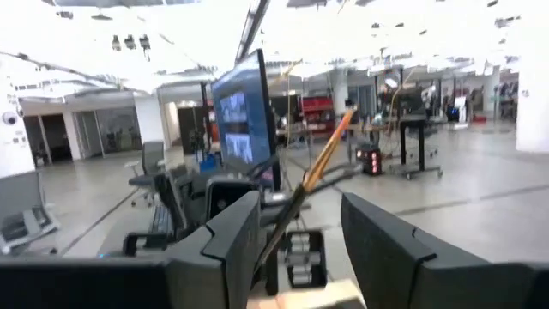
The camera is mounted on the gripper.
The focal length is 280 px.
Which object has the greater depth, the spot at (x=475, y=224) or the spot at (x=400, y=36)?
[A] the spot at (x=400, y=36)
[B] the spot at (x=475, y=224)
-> [A] the spot at (x=400, y=36)
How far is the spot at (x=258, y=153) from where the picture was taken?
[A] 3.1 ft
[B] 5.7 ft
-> [A] 3.1 ft
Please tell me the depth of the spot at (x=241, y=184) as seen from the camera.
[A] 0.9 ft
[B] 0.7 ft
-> [A] 0.9 ft
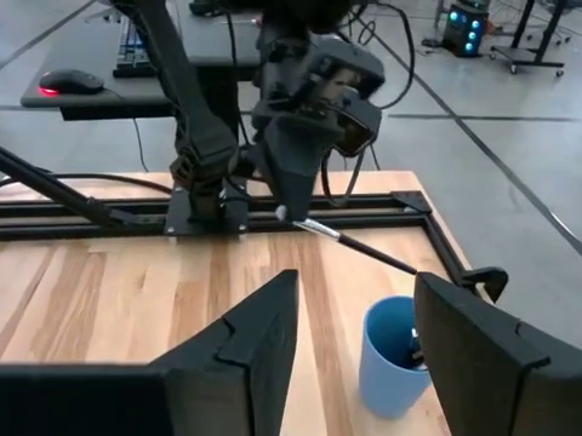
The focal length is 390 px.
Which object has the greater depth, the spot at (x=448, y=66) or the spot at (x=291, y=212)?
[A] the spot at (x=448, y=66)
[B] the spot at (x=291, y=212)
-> [A] the spot at (x=448, y=66)
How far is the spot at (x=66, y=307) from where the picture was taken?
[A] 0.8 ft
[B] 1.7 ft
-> [B] 1.7 ft
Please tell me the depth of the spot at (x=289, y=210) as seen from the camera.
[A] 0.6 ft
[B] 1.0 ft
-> [B] 1.0 ft
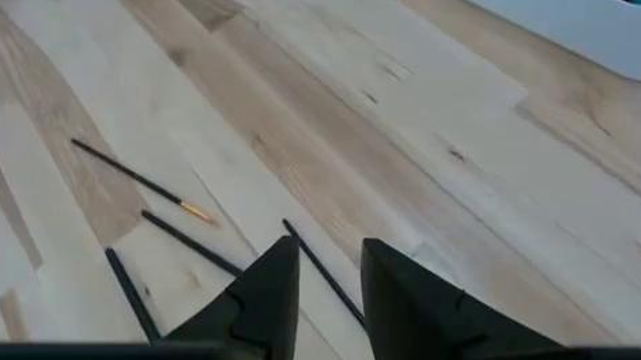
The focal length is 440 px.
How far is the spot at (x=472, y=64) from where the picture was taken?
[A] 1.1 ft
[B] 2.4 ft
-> [A] 1.1 ft
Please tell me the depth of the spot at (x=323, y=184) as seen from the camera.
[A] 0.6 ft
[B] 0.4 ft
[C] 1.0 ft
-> [C] 1.0 ft
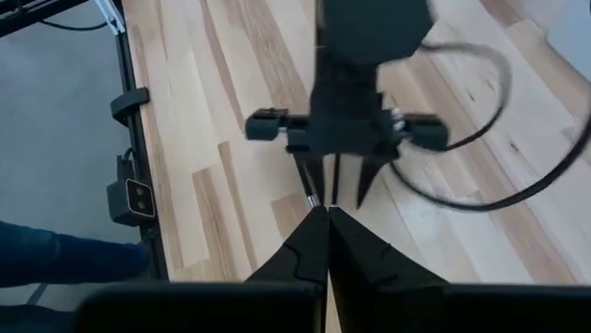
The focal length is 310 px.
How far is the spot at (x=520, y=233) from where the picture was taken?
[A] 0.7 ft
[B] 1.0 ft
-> [B] 1.0 ft
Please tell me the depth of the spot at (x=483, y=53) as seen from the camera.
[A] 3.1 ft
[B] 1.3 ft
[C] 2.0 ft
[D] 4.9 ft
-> [B] 1.3 ft
